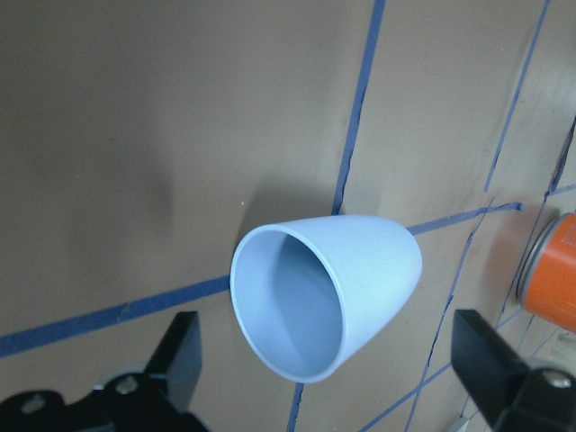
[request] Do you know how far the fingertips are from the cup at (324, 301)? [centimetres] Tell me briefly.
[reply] 12.1 centimetres in a straight line.
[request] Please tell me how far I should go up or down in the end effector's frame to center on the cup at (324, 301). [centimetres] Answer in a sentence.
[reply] The gripper should go 4.2 centimetres down.
